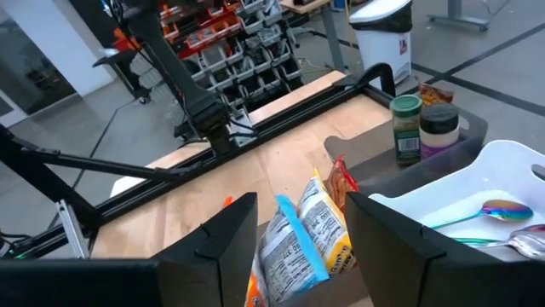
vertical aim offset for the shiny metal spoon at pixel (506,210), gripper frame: 12.1cm down
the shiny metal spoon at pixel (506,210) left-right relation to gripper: right
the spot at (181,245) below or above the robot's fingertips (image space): below
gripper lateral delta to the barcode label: 19.5cm right
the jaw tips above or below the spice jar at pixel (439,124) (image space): below
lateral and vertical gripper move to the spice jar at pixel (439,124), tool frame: 20.2cm right, then 3.0cm down
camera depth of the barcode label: 42.4cm
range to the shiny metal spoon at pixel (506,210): 32.8cm
